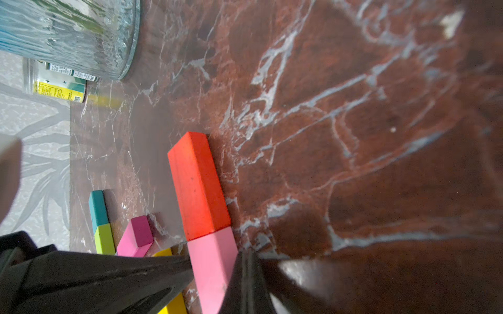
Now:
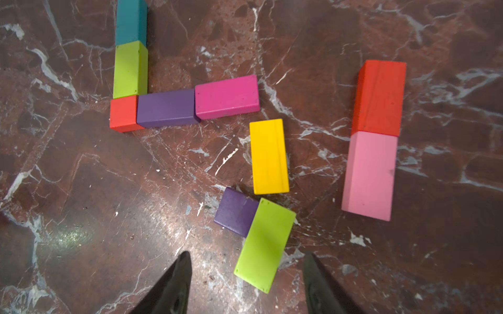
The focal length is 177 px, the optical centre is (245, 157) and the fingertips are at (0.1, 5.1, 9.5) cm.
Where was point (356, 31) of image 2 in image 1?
[170, 114]
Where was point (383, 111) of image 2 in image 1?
[193, 206]
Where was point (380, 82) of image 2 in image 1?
[180, 171]
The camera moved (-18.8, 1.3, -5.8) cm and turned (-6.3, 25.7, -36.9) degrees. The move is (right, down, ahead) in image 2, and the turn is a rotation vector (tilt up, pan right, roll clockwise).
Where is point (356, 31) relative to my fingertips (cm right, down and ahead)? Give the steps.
In image 1: (170, 114)
Lens distortion: small
Without the rotation = (170, 114) rotated by (6.3, -25.7, 36.9) degrees = (117, -6)
Parallax in x = 117 − 356 = -239 px
Pixels from centre = 117 − 245 = -128 px
Depth = (focal length × move right − pixels from centre × move ahead) ÷ parallax = (177 × (-18.8) − (-128) × (-5.8)) ÷ (-239) = (-3327.6 − 742.4) ÷ (-239) = -4070 ÷ (-239) = 17.0 cm
Right of the camera ≈ 10.7 cm
Down from the camera ≈ -11.4 cm
Offset = (right, down, depth) − fingertips = (10.7, -11.4, 17.0) − (0.1, 5.1, 9.5) = (10.6, -16.5, 7.5) cm
Between the fingers? no
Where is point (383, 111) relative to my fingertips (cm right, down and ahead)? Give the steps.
In image 1: (193, 206)
Lens distortion: small
Without the rotation = (193, 206) rotated by (6.3, -25.7, 36.9) degrees = (72, 115)
Parallax in x = 72 − 383 = -311 px
Pixels from centre = 72 − 245 = -173 px
Depth = (focal length × move right − pixels from centre × move ahead) ÷ parallax = (177 × (-18.8) − (-173) × (-5.8)) ÷ (-311) = (-3327.6 − 1003.4) ÷ (-311) = -4331 ÷ (-311) = 13.9 cm
Right of the camera ≈ 10.9 cm
Down from the camera ≈ -3.4 cm
Offset = (right, down, depth) − fingertips = (10.9, -3.4, 13.9) − (0.1, 5.1, 9.5) = (10.8, -8.5, 4.4) cm
Between the fingers? no
